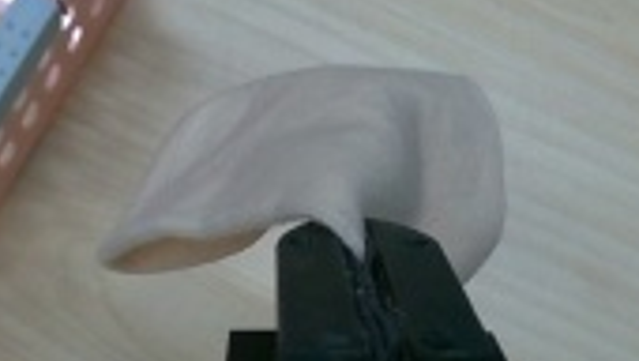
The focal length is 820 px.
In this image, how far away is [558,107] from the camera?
308mm

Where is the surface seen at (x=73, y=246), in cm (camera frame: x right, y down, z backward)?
(-8.4, 2.2, -27.3)

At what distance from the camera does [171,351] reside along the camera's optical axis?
266 mm

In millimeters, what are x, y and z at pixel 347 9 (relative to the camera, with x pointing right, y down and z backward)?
(10, -63, -311)

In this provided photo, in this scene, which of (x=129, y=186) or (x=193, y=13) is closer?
(x=129, y=186)

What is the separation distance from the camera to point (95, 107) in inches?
11.37

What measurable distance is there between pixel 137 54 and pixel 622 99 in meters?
0.18

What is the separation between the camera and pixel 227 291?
0.898 ft

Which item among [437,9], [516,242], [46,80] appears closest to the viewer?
[46,80]

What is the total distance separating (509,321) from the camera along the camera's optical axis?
281 millimetres

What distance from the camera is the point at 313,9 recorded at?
31.0 centimetres

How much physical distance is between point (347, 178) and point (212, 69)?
0.18 m

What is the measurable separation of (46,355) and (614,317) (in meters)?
0.19

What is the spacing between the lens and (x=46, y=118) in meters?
0.28

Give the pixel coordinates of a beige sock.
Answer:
(332, 174)

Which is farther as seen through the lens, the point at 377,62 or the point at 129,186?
the point at 377,62

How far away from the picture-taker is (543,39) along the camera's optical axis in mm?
315

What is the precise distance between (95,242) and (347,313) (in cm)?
20.5
